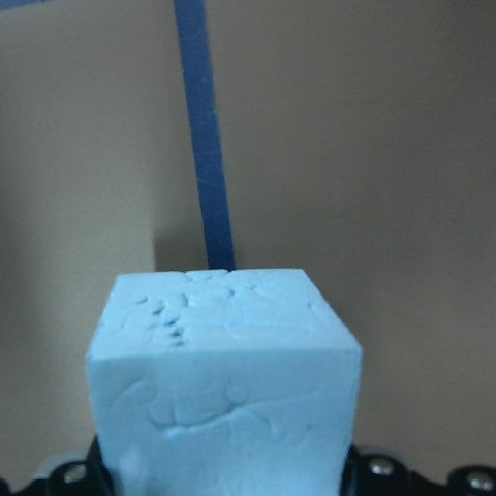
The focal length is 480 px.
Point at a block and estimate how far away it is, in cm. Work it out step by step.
Location: (222, 372)
Edges: (89, 382), (359, 382)
Size in pixels = 359 - 89 = 270 px
Actual size ≈ 5.9 cm
Distance from the camera = focal length · actual size / size in pixels = 480 · 5.9 / 270 = 10.5 cm
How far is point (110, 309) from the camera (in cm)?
13.1
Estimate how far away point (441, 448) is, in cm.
18.6
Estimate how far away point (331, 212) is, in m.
0.170
